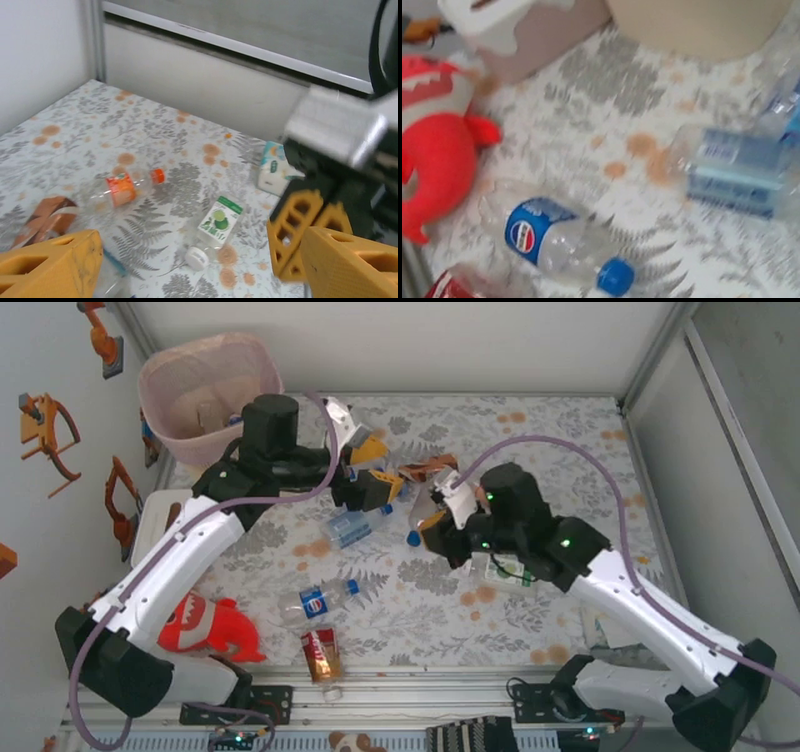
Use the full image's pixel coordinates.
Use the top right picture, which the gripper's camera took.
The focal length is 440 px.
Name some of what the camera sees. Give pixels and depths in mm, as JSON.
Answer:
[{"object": "blue-labelled bottle", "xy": [554, 239], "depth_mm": 364}]

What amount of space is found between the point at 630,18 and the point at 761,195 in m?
0.27

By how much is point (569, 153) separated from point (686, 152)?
152mm

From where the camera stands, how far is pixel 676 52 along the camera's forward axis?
1.710ft

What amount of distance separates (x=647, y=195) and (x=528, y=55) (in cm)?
24.5

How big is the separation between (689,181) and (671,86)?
0.16 meters

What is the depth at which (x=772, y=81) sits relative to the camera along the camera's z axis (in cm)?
46.2

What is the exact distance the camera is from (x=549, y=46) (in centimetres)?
56.8

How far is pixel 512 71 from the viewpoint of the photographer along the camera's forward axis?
564 mm

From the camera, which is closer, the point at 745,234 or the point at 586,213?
the point at 745,234

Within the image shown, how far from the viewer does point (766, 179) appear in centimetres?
34.0

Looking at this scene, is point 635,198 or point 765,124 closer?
point 765,124

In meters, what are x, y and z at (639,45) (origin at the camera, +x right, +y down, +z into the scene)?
(0.049, -0.127, 0.556)

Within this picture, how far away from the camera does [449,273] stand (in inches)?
13.87

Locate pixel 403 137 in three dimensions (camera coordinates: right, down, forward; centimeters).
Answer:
(-20.1, -1.0, 47.4)

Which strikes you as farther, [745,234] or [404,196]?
[404,196]

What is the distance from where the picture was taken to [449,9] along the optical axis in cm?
55.3

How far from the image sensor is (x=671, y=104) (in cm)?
48.5
